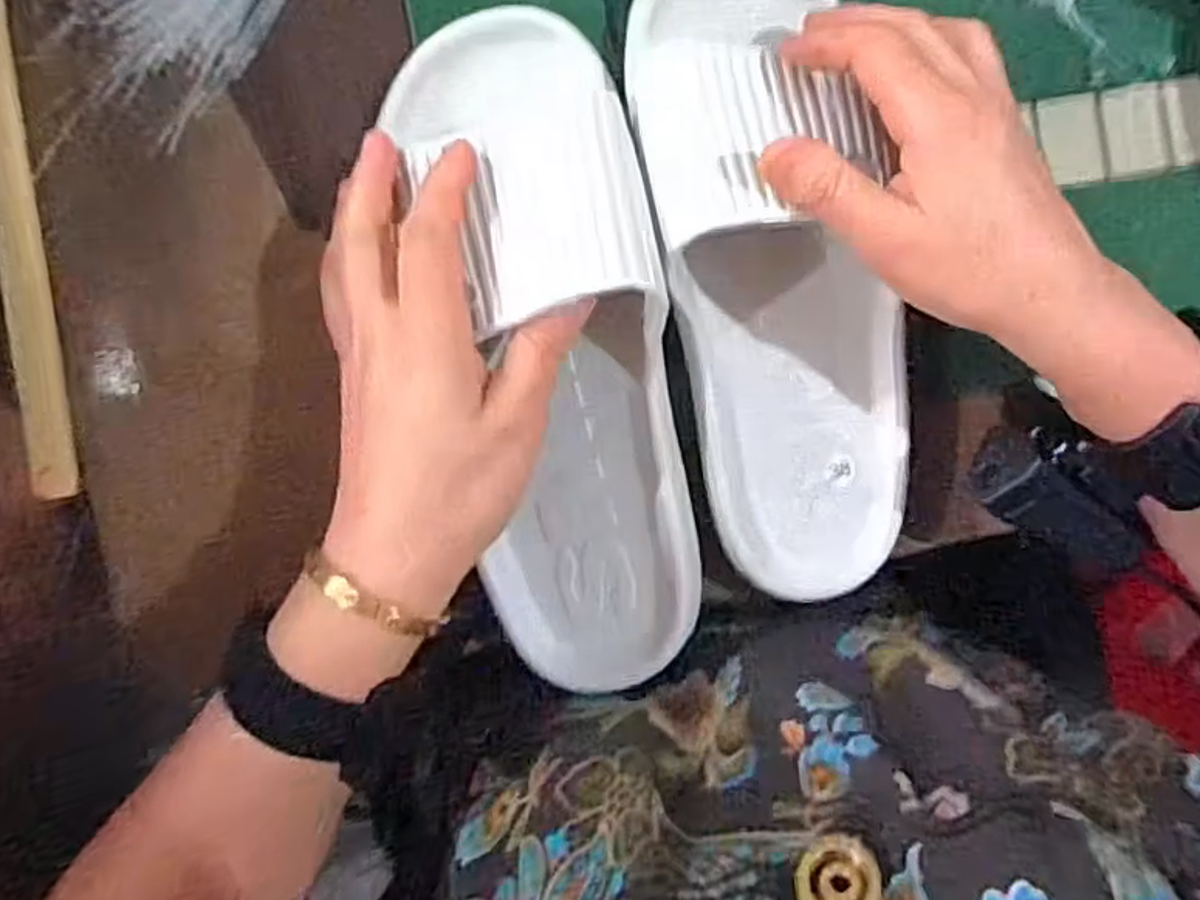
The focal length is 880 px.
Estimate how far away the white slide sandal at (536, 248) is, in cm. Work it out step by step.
Endpoints: (480, 10), (631, 687)
Real span: about 26.6 cm
Span in the image = sqrt((631 - 480)^2 + (687 - 10)^2) = 694 px
Depth = focal length * real span / span in the image = 880 * 26.6 / 694 = 33.7 cm
